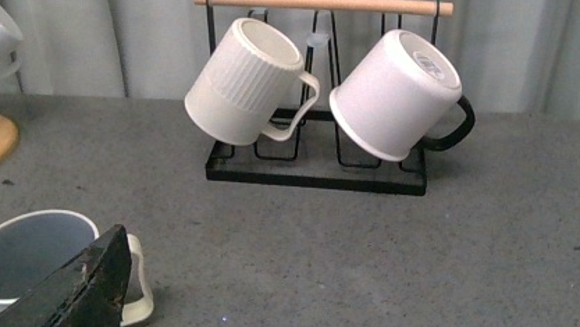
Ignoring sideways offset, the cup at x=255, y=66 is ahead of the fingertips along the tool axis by 363 mm.
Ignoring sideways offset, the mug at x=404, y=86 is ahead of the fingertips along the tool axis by 339 mm.
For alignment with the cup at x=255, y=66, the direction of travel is left.
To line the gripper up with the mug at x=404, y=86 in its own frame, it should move 77 mm to the right and 143 mm down.
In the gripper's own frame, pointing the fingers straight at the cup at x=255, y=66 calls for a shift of 50 mm to the left and 135 mm down.
